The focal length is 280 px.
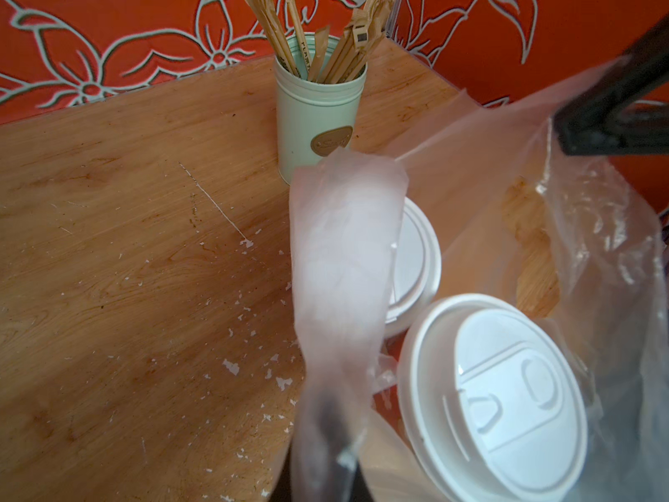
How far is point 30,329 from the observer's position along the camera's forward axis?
274 mm

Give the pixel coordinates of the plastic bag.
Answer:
[607,270]

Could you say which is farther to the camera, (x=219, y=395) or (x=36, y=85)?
(x=36, y=85)

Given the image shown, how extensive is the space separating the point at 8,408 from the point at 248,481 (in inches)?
8.92

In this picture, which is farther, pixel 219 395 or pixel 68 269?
pixel 68 269

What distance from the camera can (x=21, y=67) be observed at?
1.191 ft

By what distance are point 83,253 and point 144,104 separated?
0.901 ft

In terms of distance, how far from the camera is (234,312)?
31.6 cm

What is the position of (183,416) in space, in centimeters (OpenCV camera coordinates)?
(-14.4, 14.7, 26.3)

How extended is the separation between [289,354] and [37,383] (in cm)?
24.0

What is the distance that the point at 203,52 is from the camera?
1.630 feet

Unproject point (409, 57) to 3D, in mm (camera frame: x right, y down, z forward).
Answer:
(175, -423, 658)

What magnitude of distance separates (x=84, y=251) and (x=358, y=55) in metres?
0.370

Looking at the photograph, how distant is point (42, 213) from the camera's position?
0.334 meters

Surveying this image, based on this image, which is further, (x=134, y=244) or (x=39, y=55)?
(x=39, y=55)

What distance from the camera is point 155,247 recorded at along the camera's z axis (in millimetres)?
337

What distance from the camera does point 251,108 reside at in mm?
488

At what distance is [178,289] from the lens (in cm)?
31.8
